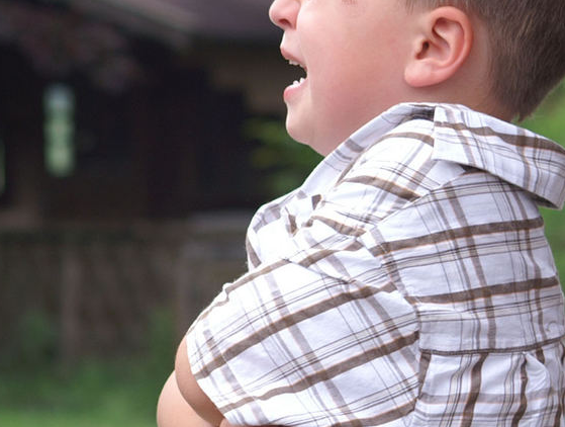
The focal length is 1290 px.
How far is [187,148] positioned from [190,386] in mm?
10624

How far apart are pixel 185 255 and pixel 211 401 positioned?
9268mm

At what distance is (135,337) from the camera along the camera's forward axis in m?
10.8

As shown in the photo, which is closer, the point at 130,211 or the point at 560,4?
the point at 560,4

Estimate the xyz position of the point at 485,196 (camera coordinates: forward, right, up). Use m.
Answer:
(1.08, 0.17, 0.01)

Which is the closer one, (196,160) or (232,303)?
(232,303)

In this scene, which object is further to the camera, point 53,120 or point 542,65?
point 53,120

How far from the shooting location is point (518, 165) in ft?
3.60

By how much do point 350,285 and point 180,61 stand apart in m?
10.5

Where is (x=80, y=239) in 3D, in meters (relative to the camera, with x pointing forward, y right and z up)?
(11.36, -1.76, -0.22)

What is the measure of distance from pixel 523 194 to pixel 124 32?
10.4 meters

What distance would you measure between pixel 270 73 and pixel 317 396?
10.6 meters

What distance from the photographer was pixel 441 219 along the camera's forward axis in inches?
41.3

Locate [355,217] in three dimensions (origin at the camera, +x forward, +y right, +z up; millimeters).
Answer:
(1035, 58, -3)

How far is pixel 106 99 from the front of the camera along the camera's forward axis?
40.1 ft

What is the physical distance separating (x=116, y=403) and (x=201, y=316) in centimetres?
855

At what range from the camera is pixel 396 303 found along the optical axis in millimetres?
1016

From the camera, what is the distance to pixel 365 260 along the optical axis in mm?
1016

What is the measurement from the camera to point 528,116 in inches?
49.0

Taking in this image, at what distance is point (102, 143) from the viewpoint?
1217 cm

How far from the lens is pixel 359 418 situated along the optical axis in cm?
101
